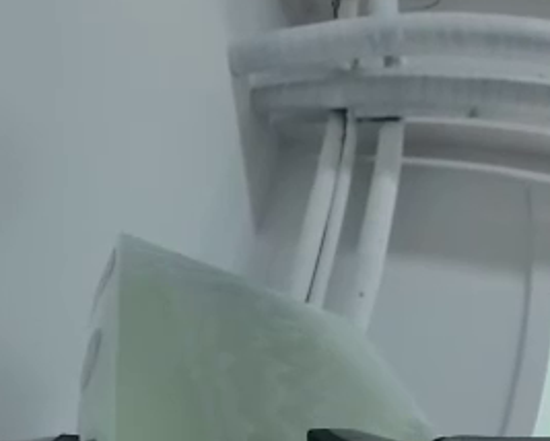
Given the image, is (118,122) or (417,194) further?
(417,194)

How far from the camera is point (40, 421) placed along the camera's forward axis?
440 mm

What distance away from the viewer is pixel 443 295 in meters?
1.009

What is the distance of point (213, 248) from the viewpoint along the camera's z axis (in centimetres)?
101.9

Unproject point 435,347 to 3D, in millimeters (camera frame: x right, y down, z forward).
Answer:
(535, 379, 947)

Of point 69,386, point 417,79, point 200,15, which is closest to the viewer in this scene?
point 69,386

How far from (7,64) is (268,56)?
770 millimetres

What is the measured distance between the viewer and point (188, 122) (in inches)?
34.04

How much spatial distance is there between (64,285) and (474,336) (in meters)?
1.168

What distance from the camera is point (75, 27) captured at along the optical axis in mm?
512

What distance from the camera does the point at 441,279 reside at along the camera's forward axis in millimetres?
1032

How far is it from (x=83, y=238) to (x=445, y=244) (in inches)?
43.74

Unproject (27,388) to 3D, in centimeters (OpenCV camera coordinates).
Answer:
(-48.0, 32.5, 42.6)

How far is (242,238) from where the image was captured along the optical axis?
1198 millimetres

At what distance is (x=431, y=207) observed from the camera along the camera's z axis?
114.5cm

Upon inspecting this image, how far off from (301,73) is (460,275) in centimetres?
85.0

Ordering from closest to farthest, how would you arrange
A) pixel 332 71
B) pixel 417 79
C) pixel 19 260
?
pixel 19 260
pixel 417 79
pixel 332 71

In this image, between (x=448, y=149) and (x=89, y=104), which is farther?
(x=448, y=149)

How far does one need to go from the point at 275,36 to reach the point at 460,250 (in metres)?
0.911

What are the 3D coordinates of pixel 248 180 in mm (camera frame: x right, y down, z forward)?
(-98, -154, 1207)

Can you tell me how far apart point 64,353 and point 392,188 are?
1.017 metres

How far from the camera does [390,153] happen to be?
1.051 meters

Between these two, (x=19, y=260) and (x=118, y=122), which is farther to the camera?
(x=118, y=122)
